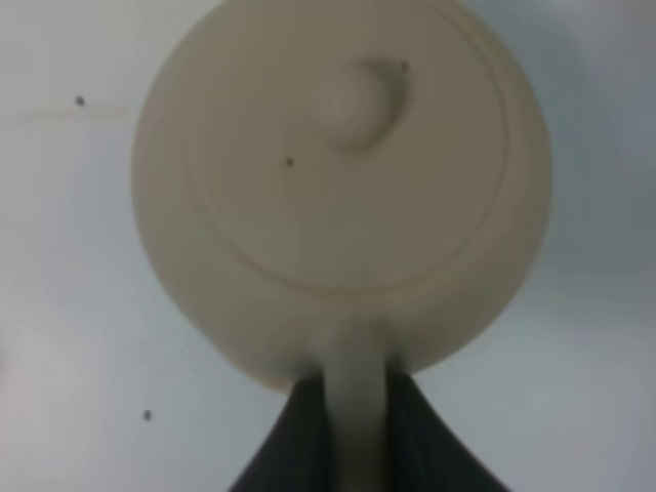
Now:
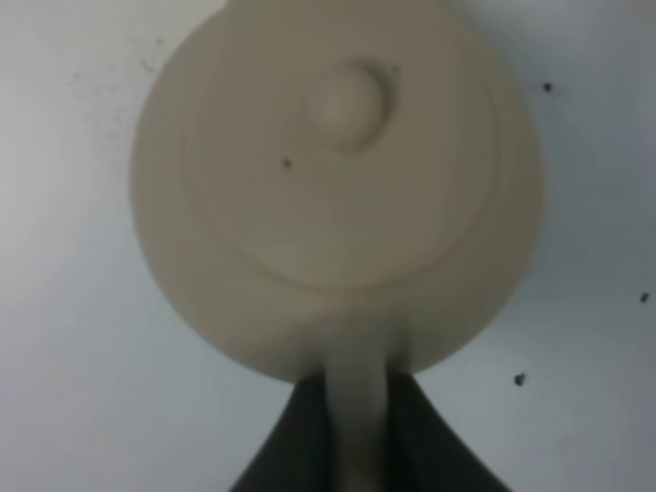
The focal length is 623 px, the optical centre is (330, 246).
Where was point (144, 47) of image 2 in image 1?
out of view
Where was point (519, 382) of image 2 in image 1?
out of view
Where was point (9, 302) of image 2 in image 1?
out of view
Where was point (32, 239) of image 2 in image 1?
out of view
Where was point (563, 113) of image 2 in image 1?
out of view
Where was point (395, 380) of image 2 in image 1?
on the gripper
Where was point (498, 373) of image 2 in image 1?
out of view
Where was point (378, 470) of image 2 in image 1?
on the gripper
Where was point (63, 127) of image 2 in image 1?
out of view
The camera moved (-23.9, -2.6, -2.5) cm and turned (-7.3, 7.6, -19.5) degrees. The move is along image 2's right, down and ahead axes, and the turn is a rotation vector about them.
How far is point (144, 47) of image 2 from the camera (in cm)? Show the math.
In image 1: out of view, so can't triangulate
Estimated depth ≈ 21.6 cm
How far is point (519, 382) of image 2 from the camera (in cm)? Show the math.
In image 1: out of view, so can't triangulate
Estimated depth ≈ 26.1 cm
